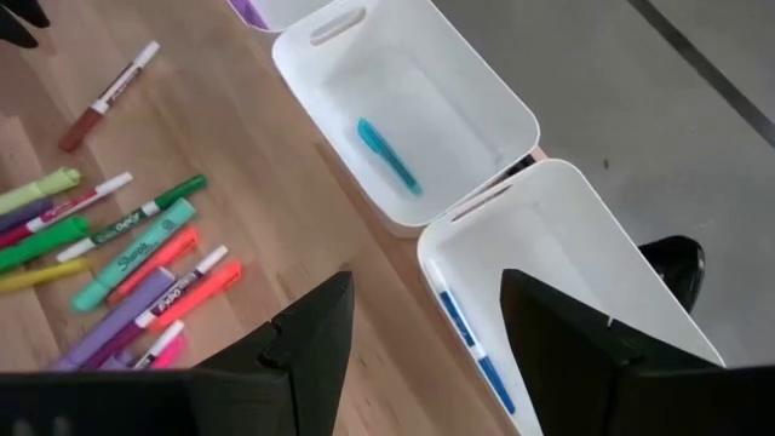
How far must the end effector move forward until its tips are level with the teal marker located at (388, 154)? 10.5 in
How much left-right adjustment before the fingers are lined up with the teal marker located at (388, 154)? left by 0.7 in
